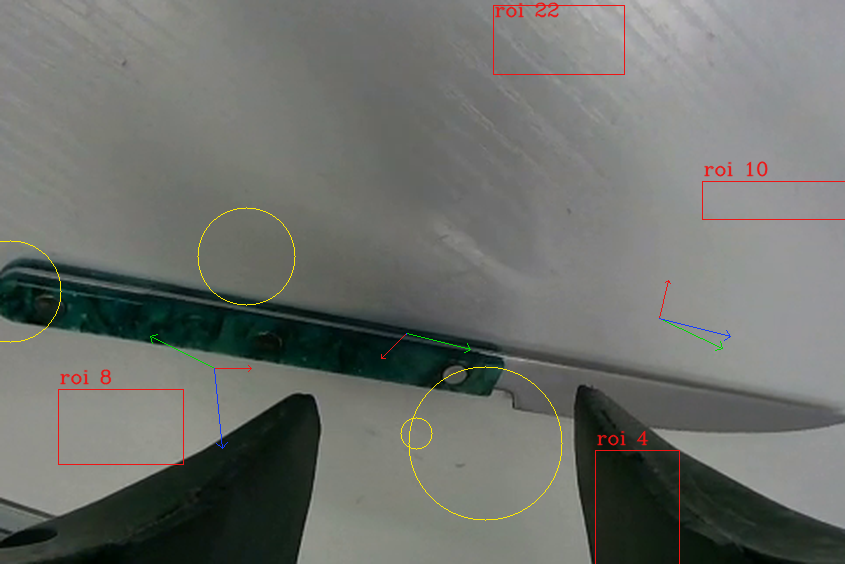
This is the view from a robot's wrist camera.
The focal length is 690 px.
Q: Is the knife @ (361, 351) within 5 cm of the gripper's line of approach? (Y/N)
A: Y
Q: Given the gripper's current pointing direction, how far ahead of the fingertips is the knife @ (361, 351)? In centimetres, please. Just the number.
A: 2.2
